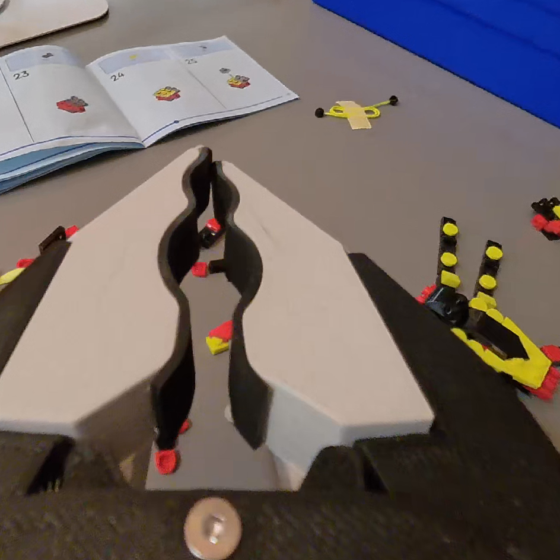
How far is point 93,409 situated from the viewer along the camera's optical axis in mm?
67

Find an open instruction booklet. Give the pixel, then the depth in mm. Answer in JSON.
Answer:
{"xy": [83, 115], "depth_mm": 272}

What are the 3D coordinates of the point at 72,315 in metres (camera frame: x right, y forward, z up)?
(-0.035, 0.078, -0.005)

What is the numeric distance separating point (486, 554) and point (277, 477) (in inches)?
6.19

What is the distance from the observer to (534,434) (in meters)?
0.07

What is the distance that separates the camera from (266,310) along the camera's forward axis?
3.30 inches

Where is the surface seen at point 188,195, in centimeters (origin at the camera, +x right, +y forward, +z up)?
(-2.2, 10.8, 2.1)

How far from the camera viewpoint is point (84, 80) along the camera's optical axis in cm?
29.3

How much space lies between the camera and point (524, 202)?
0.34 meters

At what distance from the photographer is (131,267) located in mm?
88

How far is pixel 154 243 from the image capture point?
0.307 ft

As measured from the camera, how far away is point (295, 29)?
42.1cm
